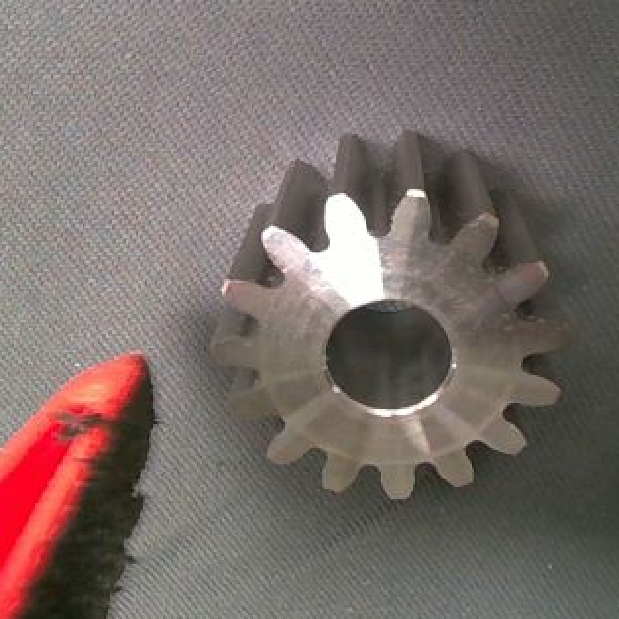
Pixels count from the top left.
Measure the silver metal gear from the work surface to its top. roughly 1.0 inches
